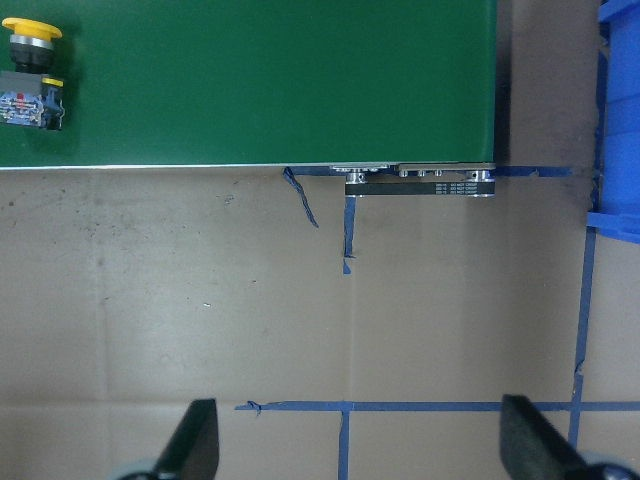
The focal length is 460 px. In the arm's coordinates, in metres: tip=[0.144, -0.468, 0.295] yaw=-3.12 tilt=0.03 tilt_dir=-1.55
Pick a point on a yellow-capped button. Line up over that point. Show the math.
Yellow-capped button: at (25, 27)
Where the gripper would land: (335, 280)
Error right in the image: about -0.236 m
Error up in the image: about 0.212 m
Image right, in the arm's axes = (cos(yaw), sin(yaw)) = (cos(-3.12), sin(-3.12)) = (-1.000, -0.022)
Image up, in the arm's axes = (-sin(yaw), cos(yaw)) = (0.022, -1.000)
Move = error right * image right + error up * image up = -0.236 * (-1.000, -0.022) + 0.212 * (0.022, -1.000) = (0.241, -0.207) m
Target = tip + move = (0.144, -0.468) + (0.241, -0.207) = (0.385, -0.675) m
Length of the move = sqrt(0.241^2 + (-0.207)^2) = 0.318 m
Lined up before moving (within 0.02 m)? 0.318 >= 0.02, so no
